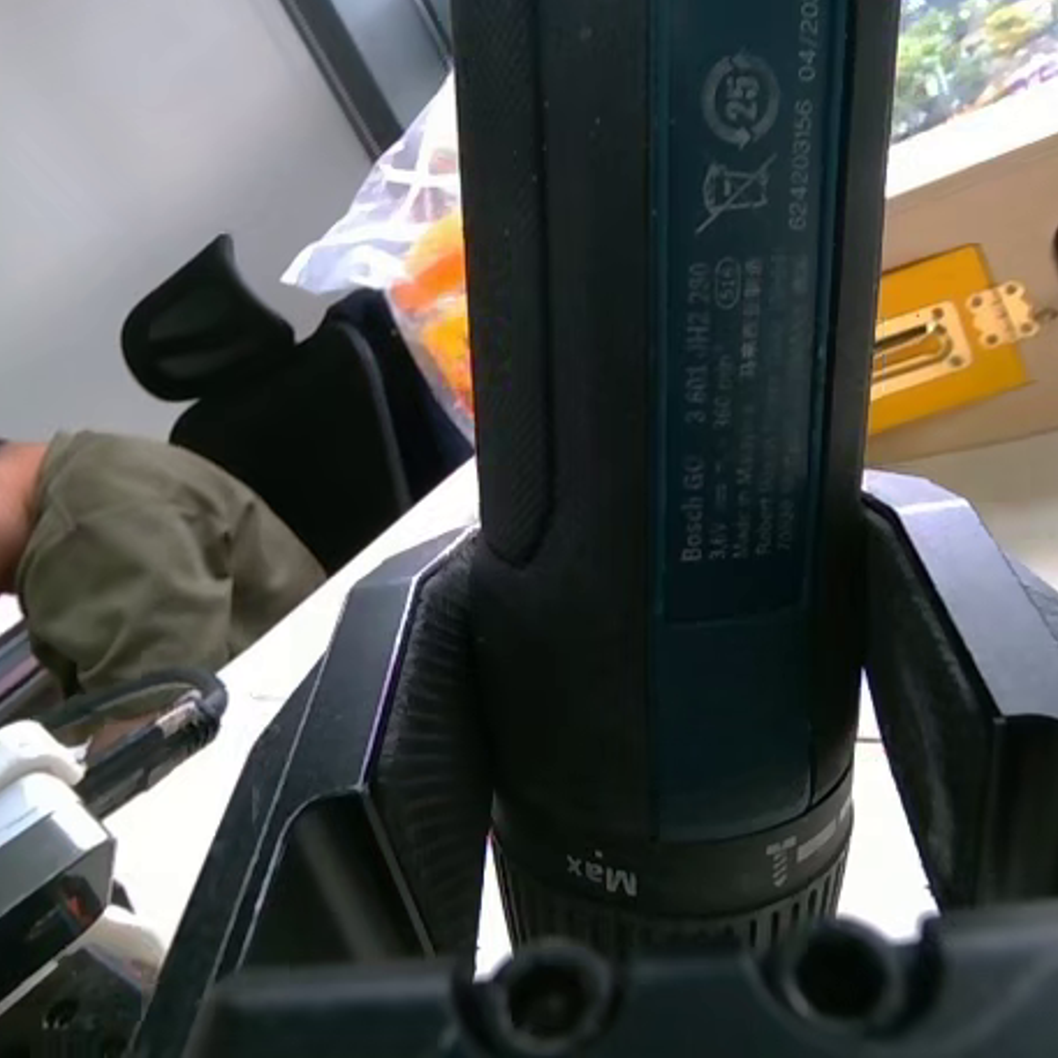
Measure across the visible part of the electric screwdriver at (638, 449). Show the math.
True span ≈ 3.1 cm
Edge pixels: (478, 449), (862, 449)
Span in the image = 862 - 478 = 384 px
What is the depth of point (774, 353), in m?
0.07
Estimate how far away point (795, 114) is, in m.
0.06
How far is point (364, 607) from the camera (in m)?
0.08
